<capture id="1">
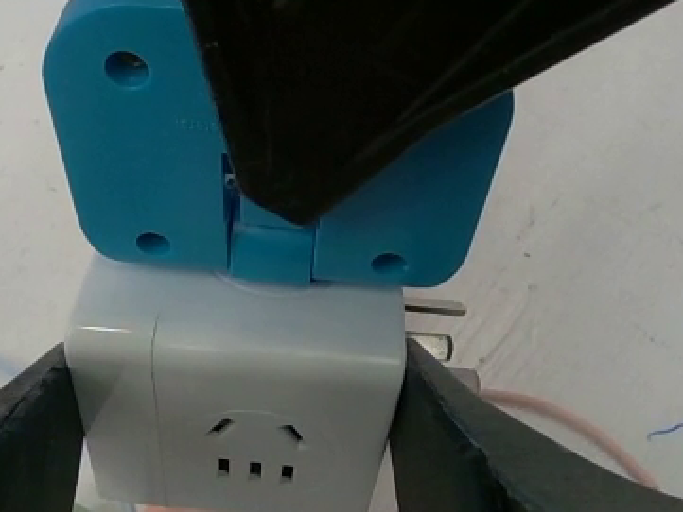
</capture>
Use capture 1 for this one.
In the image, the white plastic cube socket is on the left.
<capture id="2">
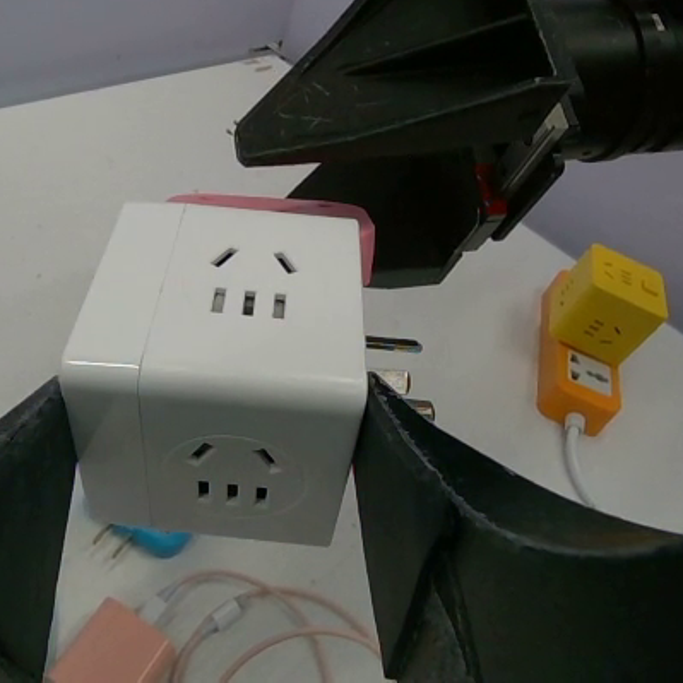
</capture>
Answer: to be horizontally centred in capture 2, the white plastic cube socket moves right.
